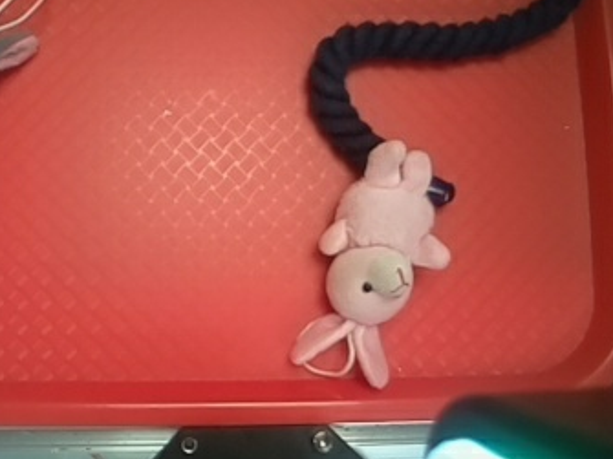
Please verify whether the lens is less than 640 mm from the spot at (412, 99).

yes

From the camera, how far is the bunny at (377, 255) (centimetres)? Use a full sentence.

The distance from the camera to the bunny at (377, 255) is 26.9 cm.

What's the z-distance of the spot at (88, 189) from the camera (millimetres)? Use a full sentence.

The camera sees the spot at (88, 189) at a depth of 280 mm.

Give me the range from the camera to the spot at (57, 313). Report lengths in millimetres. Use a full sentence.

In this image, the depth of the spot at (57, 313) is roughly 270 mm.

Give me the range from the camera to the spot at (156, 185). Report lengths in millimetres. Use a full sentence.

The estimated depth of the spot at (156, 185) from the camera is 286 mm.

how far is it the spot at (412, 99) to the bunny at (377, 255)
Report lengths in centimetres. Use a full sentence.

The Euclidean distance from the spot at (412, 99) to the bunny at (377, 255) measures 9.1 cm.

